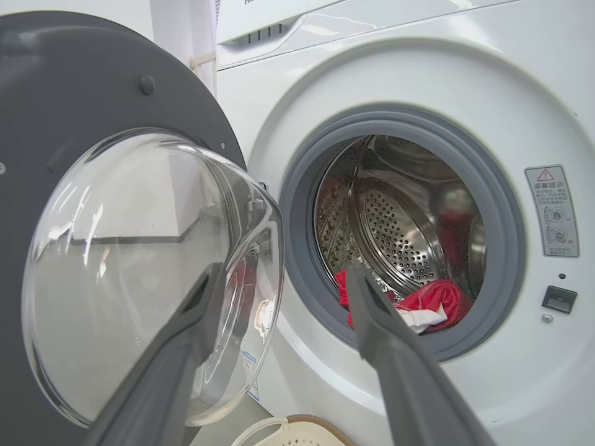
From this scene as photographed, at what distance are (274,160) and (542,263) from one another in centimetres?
35.4

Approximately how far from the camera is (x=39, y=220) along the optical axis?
17.4 centimetres

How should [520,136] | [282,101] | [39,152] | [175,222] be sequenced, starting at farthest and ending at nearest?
[282,101]
[520,136]
[175,222]
[39,152]

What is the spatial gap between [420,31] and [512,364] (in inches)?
13.81

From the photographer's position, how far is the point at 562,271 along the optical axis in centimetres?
28.2

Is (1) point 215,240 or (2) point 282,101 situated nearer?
(1) point 215,240

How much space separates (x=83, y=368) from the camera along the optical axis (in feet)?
0.646

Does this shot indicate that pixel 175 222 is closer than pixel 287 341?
Yes

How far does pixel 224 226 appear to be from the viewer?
273 millimetres

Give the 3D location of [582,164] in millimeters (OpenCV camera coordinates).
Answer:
(229, -47, 250)

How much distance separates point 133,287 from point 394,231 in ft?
2.104

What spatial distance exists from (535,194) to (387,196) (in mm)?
454

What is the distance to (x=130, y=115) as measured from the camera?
23.4 cm

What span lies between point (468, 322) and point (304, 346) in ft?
0.916

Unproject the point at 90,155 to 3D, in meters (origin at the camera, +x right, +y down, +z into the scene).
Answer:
(-0.148, -0.048, 0.202)

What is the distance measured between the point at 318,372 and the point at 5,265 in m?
0.461

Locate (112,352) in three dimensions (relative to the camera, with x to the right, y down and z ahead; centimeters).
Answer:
(-13.1, 9.2, 20.3)

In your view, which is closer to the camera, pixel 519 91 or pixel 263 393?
pixel 519 91

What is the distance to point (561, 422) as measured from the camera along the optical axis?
289 mm

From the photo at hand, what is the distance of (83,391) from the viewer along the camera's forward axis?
200 mm

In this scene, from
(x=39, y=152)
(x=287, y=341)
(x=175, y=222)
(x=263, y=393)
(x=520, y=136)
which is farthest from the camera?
(x=263, y=393)

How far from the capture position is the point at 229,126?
38.1 cm

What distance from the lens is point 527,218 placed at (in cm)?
29.0
